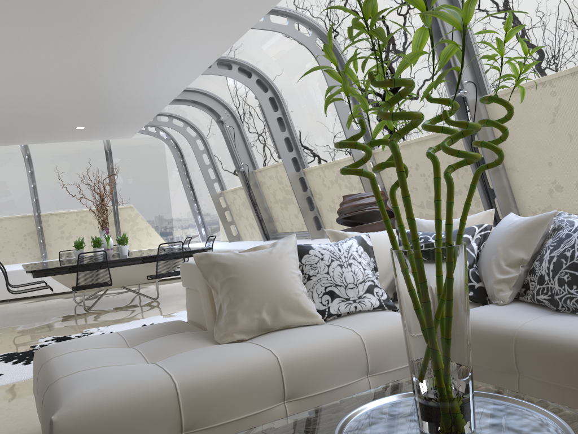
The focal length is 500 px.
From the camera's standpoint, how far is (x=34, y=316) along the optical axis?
7.62 meters

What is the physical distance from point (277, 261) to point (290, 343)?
0.51 meters

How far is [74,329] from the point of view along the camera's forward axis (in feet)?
19.9

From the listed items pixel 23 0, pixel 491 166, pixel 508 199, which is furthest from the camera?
pixel 508 199

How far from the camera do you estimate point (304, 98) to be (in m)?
6.52

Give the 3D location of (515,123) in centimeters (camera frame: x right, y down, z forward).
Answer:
(187, -77, 413)

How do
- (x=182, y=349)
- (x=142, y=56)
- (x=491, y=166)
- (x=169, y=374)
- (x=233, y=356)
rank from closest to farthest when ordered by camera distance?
(x=491, y=166) → (x=169, y=374) → (x=233, y=356) → (x=182, y=349) → (x=142, y=56)

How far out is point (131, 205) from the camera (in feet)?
36.1

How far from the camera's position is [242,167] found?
8214 mm

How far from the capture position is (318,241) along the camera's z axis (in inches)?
273

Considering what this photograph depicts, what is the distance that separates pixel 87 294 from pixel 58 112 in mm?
4158

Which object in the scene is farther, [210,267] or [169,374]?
[210,267]

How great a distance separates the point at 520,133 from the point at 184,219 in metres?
8.49

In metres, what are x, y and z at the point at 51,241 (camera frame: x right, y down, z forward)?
(-5.05, 0.52, 10.66)

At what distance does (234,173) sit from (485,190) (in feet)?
18.1

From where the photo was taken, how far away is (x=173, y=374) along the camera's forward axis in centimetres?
204

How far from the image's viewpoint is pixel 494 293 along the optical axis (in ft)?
8.70

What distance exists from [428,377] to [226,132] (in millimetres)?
7171

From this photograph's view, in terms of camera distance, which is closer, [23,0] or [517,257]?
[517,257]

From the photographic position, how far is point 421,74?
4817mm

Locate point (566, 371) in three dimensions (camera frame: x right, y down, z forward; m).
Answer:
(1.12, 0.62, 2.01)

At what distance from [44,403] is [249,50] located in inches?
205

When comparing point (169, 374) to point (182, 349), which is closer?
point (169, 374)
